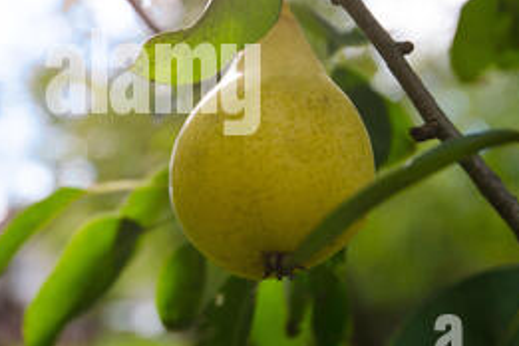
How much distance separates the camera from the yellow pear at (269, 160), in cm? 37.6 centimetres
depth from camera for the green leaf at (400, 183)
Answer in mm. 312 millimetres
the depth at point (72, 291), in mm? 543 millimetres
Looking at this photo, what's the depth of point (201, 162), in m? 0.384 metres
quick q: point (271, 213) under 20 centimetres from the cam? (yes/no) no
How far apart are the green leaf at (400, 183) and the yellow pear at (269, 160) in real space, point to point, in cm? 7.1 centimetres
